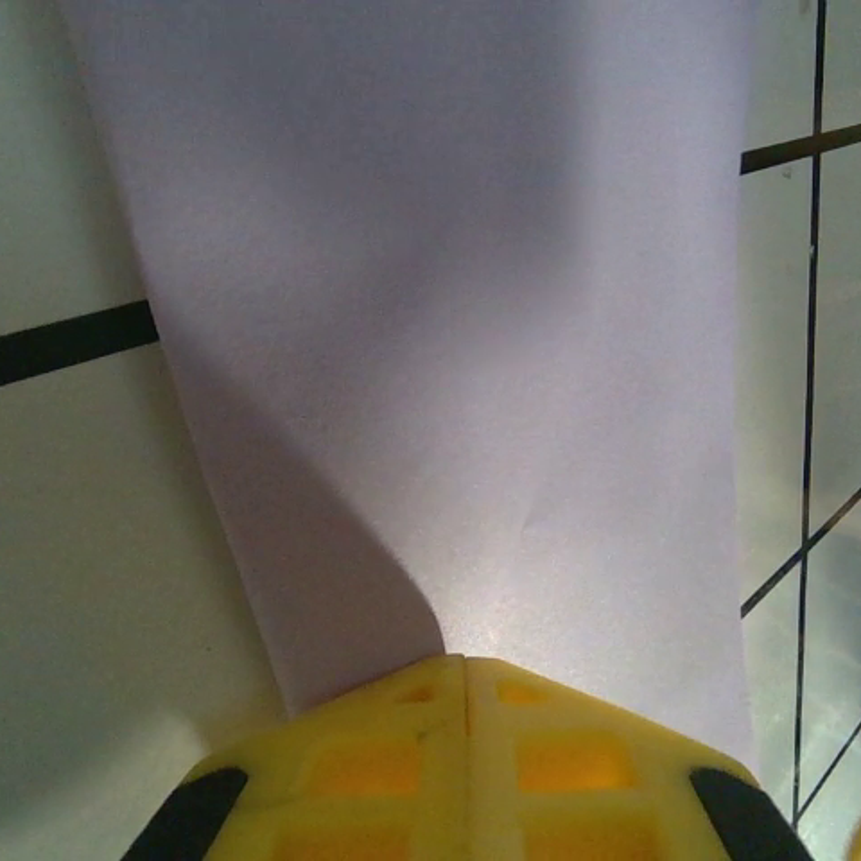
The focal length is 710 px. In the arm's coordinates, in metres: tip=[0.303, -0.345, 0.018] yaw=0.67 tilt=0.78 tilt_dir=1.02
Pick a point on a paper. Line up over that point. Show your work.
Paper: pixel (469, 321)
Going straight down, the gripper lands at: (416, 668)
Offset right in the image ≈ 0.010 m
Offset up in the image ≈ 0.048 m
Image right, in the arm's axes = (cos(yaw), sin(yaw)) = (cos(0.67), sin(0.67)) = (0.784, 0.621)
Image up, in the arm's axes = (-sin(yaw), cos(yaw)) = (-0.621, 0.784)
Move = offset right × image right + offset up × image up = 0.010 × (0.784, 0.621) + 0.048 × (-0.621, 0.784) = (-0.022, 0.044) m
New position = tip + move = (0.303, -0.345) + (-0.022, 0.044) = (0.281, -0.301) m
Length of the move = √((-0.022)² + 0.044²) = 0.049 m
Already lined up (within 0.02 m)? 0.049 ≥ 0.02, so no
